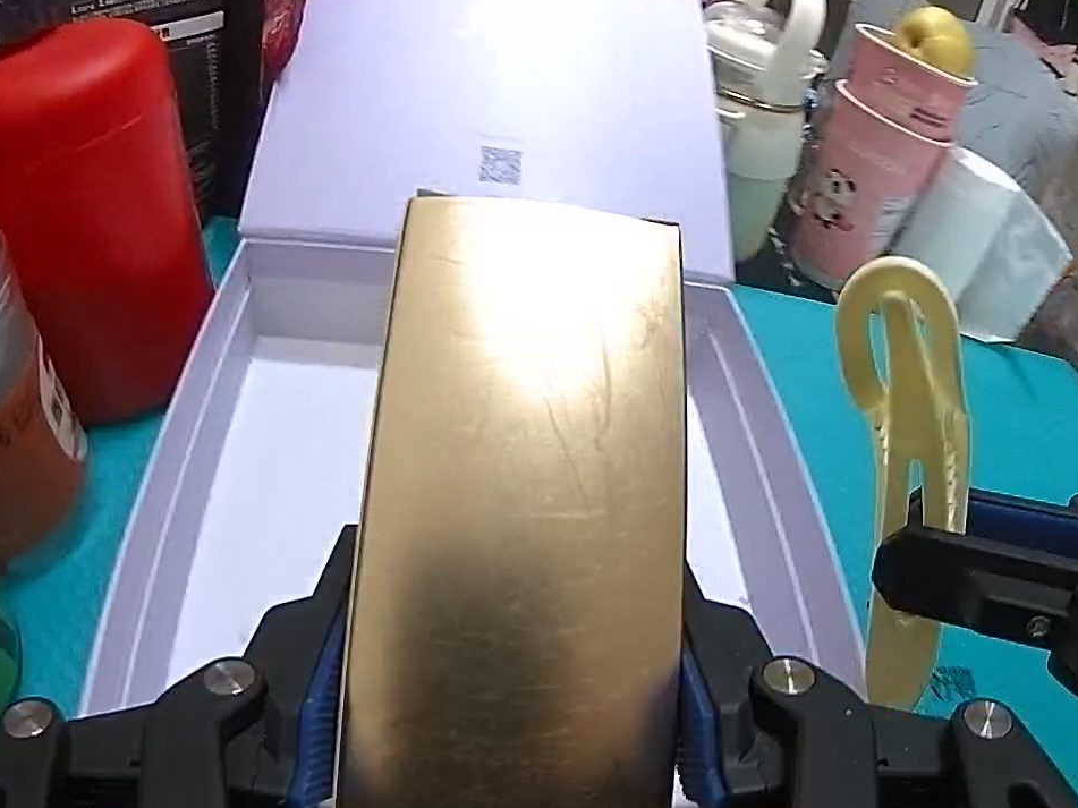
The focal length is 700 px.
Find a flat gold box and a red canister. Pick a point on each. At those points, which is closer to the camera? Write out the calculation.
Flat gold box: at (519, 538), depth ≈ 8.7 cm
Red canister: at (73, 232), depth ≈ 20.9 cm
Compare the depths: 8.7 < 20.9
Answer: flat gold box
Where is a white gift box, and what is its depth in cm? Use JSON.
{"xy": [186, 459], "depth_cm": 22.2}
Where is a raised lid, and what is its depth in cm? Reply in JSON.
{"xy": [503, 51], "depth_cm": 32.3}
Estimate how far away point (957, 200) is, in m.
0.364
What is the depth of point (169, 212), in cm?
24.2
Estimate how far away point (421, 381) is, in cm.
9.4
